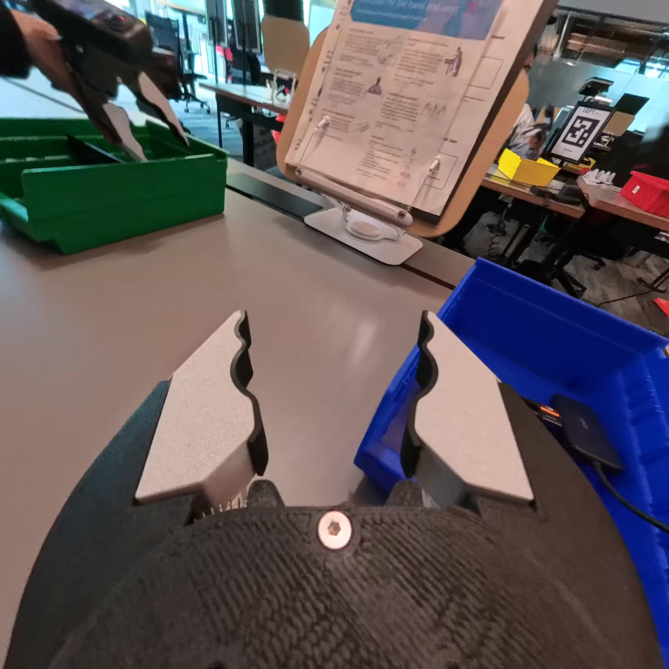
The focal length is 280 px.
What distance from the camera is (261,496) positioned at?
0.188 feet

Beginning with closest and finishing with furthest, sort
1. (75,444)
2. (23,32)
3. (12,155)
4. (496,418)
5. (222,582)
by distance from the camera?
(222,582)
(496,418)
(75,444)
(23,32)
(12,155)

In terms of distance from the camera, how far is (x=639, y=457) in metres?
0.24

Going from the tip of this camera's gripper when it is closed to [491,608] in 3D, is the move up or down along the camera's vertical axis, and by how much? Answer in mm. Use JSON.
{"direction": "down", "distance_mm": 55}

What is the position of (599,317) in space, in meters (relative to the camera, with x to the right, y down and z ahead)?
(0.302, -0.020, 0.319)

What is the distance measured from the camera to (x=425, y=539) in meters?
0.05

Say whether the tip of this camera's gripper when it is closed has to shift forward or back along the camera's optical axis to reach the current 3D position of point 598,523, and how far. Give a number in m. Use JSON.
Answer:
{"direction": "back", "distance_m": 0.098}

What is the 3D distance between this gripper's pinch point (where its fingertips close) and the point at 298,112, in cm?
48.9

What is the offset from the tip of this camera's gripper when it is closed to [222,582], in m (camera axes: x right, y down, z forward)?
(-0.017, 0.053, -0.109)

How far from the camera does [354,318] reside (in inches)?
15.24

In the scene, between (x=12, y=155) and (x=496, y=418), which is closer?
(x=496, y=418)

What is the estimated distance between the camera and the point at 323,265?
1.552ft

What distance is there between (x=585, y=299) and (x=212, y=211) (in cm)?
287.4

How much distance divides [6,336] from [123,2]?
6.44 metres

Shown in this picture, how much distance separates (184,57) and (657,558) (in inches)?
236.32

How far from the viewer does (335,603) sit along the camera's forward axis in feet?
0.14

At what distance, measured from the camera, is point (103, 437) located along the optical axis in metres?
0.22

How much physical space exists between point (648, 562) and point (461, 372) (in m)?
0.24

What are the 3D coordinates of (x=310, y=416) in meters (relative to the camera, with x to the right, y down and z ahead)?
(-0.022, 0.078, 0.267)

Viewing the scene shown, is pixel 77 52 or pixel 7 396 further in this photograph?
pixel 77 52

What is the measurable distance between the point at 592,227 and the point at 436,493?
6.127 ft

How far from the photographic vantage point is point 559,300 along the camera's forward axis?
0.33 m

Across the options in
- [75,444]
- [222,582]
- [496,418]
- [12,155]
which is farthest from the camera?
[12,155]

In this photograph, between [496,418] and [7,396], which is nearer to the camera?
[496,418]

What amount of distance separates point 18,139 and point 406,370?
0.63m

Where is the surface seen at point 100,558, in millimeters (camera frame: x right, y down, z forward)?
(-41, 39, 49)

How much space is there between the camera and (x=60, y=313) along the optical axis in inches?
11.58
